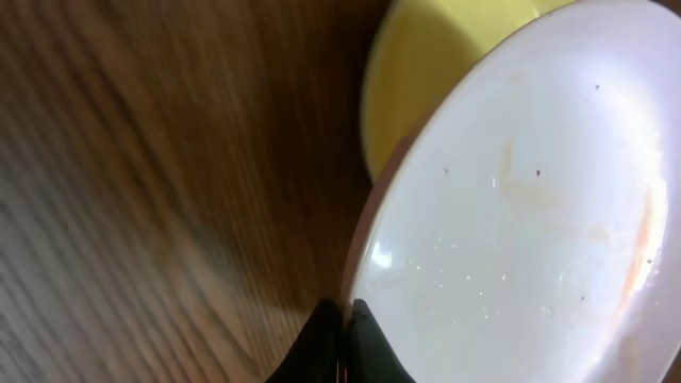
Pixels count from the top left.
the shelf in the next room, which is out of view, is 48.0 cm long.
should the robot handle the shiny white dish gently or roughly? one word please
gently

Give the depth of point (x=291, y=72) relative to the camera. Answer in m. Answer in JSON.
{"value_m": 0.174}

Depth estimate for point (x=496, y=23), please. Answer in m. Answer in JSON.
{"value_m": 0.214}

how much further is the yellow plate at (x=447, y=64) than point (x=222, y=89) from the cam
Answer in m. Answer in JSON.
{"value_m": 0.045}

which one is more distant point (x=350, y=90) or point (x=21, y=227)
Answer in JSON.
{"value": "point (x=350, y=90)"}

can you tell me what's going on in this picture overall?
a shiny white oval dish with some specks and faint stains on it is in front of the gripper's dark tips. something yellow and rounded is partly hidden behind it. underneath is a dark brown wood-grain surface.

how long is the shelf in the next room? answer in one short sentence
the shelf is 48.0 cm long.

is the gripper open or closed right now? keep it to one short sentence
the gripper looks closed, with its dark tips together at the dish's edge.

